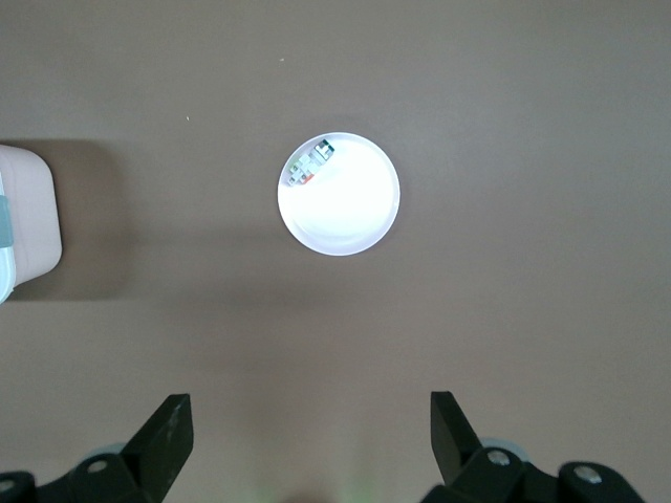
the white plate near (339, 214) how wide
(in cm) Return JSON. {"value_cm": 18}
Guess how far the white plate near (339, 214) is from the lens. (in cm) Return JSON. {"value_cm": 63}
